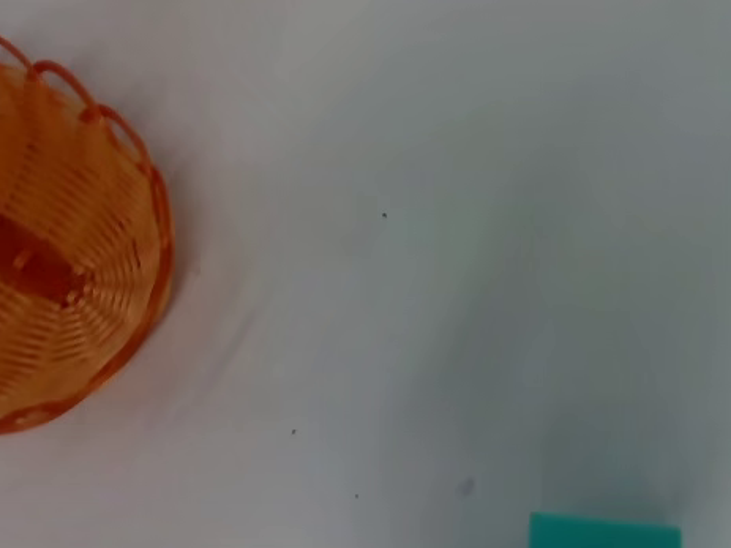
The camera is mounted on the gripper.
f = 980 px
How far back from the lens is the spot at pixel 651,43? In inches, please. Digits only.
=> 13.4
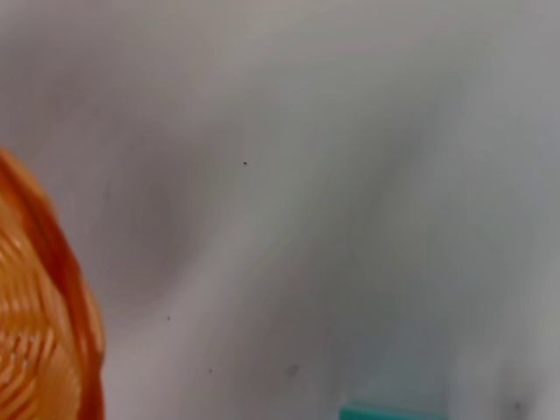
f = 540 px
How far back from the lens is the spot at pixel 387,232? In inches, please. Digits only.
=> 9.9
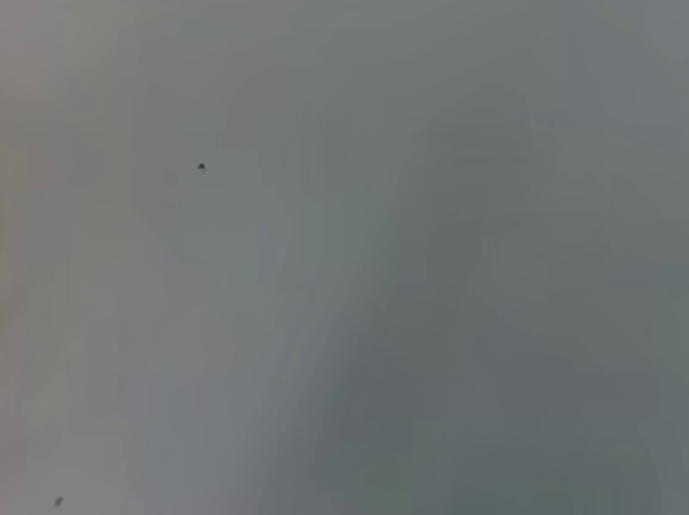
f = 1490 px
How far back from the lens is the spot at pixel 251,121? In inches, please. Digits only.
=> 13.3
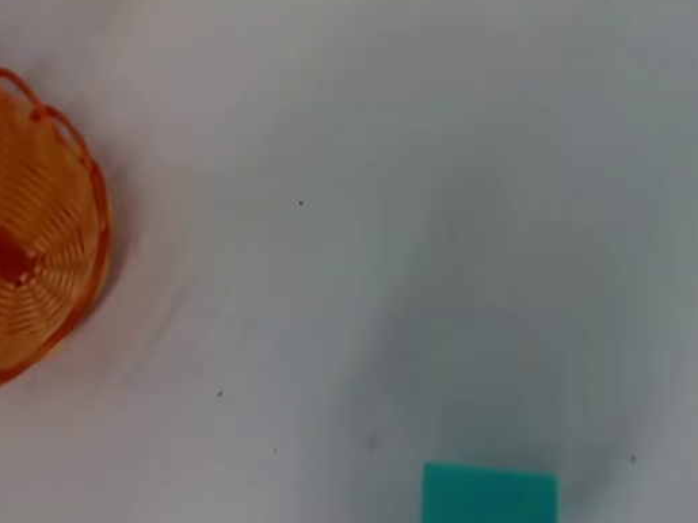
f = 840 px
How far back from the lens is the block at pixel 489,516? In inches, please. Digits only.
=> 10.7
